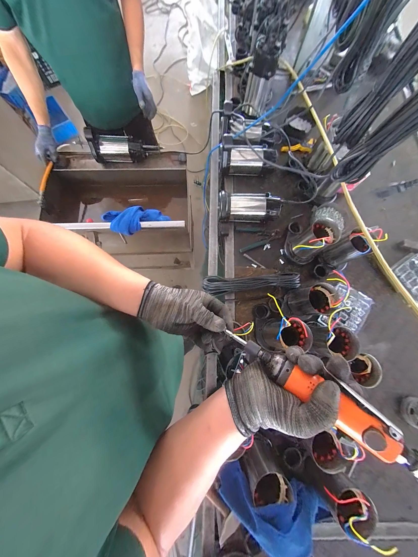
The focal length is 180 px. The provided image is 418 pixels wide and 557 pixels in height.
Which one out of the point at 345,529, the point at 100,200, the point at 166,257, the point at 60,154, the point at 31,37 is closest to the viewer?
the point at 345,529

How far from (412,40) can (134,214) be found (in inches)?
27.86

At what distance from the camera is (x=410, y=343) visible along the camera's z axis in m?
0.693

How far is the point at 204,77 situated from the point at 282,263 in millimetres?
2030

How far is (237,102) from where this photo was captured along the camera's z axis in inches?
31.97

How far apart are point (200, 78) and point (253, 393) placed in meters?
2.507

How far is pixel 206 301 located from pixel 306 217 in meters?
0.685

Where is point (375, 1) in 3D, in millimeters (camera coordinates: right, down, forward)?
(363, -606, 402)

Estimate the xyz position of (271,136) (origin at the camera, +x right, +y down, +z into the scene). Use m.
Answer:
(0.267, -0.608, 0.790)

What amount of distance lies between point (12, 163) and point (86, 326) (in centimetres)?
206.6

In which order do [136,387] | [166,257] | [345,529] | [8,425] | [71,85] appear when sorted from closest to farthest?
[8,425], [136,387], [345,529], [71,85], [166,257]

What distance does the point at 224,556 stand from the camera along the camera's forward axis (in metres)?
0.495

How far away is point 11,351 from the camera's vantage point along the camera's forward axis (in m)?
0.175

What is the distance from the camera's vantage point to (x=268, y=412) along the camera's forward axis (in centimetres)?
22.2

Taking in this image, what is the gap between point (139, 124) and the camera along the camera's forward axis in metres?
1.295

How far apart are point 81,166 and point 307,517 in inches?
59.62

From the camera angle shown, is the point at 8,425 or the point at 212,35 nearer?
the point at 8,425

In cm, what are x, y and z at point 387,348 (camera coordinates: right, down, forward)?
(66.3, 26.0, 68.4)

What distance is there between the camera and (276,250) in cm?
73.4

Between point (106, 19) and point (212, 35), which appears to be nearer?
point (106, 19)

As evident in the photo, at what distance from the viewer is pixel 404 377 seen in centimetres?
65.9

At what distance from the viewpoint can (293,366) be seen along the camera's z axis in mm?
239

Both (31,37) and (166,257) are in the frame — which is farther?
(166,257)
